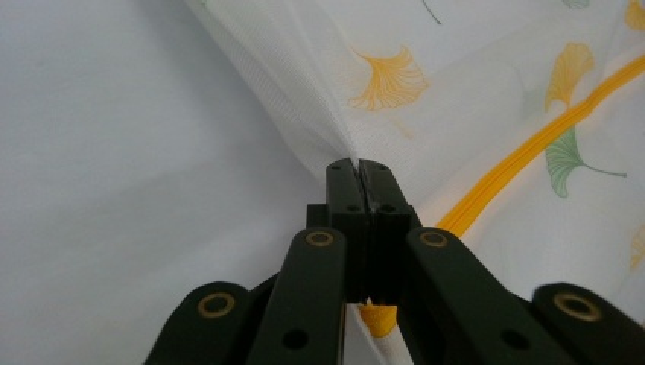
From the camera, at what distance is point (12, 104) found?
0.399 ft

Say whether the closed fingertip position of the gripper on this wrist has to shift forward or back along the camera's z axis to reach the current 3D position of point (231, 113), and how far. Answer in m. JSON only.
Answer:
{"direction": "forward", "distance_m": 0.034}

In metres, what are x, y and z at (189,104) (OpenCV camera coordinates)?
(-0.057, -0.034, 0.141)

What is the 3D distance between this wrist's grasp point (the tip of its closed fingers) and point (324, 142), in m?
0.026

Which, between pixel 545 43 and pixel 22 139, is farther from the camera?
pixel 545 43

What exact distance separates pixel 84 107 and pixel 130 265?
65 millimetres

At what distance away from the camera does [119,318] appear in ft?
0.383

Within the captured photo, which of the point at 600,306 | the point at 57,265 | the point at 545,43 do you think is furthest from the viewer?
the point at 545,43

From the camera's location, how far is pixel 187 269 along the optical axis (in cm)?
12.7

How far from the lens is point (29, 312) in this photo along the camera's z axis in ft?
0.361

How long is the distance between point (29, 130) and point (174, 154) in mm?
50

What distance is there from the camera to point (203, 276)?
12.8 cm

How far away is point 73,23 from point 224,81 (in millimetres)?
63

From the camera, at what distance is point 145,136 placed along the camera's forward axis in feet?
0.435

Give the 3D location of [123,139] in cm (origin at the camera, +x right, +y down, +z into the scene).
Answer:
(-7.9, -1.7, 13.0)

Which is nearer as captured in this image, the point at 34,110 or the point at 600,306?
the point at 600,306

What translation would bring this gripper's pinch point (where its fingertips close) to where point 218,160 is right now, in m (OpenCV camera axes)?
(-0.054, -0.011, 0.028)

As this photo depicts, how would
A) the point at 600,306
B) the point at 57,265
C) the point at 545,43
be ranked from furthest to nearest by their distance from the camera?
1. the point at 545,43
2. the point at 57,265
3. the point at 600,306

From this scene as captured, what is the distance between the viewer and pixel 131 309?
0.118m

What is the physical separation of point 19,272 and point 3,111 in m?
0.059

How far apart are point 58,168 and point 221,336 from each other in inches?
4.41

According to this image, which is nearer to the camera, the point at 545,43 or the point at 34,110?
the point at 34,110

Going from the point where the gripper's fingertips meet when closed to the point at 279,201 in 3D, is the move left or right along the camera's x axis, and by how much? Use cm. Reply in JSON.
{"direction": "left", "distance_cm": 2.9}

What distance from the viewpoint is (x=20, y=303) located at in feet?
0.360

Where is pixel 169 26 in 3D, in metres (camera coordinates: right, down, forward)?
(-0.068, -0.069, 0.146)

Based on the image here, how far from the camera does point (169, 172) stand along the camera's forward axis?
0.132 m

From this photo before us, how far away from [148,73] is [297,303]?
12.7 cm
